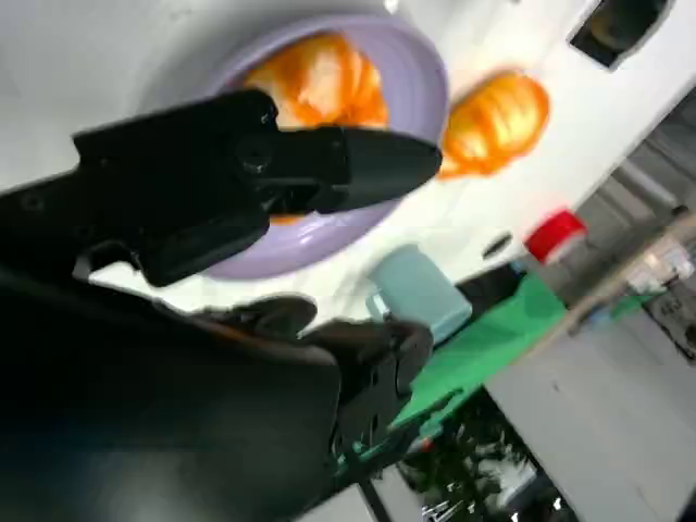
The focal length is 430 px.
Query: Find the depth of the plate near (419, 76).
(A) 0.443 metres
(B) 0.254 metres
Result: B
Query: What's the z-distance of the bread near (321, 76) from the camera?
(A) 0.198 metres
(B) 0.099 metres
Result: A
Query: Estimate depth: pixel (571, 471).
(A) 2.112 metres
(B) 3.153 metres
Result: A
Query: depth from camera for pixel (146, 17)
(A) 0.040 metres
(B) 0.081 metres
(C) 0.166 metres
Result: C
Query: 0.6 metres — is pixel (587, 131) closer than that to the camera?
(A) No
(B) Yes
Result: B
